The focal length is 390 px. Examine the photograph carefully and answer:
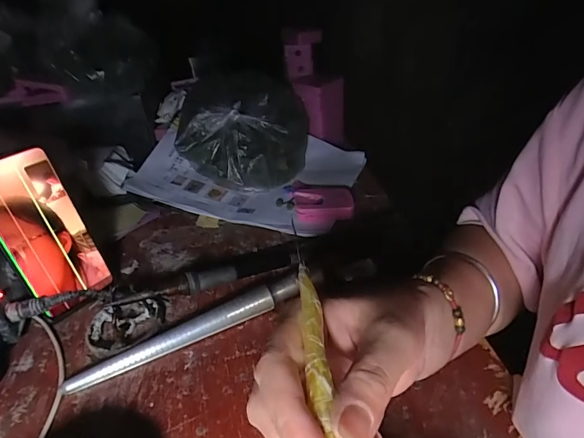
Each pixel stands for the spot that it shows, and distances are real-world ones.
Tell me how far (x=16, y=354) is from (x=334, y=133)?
1.601 feet

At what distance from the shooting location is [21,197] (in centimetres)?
33.6

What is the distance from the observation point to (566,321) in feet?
0.706

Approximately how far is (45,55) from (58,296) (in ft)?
1.067

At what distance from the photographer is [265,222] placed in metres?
0.482

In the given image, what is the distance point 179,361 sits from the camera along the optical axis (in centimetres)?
32.9

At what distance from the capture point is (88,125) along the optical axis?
0.522 meters

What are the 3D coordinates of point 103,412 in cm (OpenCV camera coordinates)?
(-14.6, 14.9, 29.1)

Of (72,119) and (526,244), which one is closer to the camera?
(526,244)

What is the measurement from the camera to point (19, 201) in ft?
1.097

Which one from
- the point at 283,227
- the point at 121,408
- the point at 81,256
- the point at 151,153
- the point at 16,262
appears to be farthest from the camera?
the point at 151,153

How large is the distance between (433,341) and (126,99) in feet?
1.565

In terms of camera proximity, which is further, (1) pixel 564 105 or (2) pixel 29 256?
(2) pixel 29 256

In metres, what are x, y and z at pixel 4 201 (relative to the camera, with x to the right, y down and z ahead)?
(-0.254, -0.016, 0.326)

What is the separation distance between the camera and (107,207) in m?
0.516

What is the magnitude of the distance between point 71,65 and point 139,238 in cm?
23.1

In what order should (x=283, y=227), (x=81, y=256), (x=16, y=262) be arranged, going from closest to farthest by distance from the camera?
1. (x=16, y=262)
2. (x=81, y=256)
3. (x=283, y=227)

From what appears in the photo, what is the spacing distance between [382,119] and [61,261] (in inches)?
19.60

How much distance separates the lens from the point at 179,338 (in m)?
0.330

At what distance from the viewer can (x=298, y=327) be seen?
0.627 ft

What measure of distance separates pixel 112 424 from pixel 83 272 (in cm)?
15.7

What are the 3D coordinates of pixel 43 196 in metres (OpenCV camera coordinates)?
(-0.232, -0.021, 0.347)

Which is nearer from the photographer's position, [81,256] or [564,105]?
[564,105]
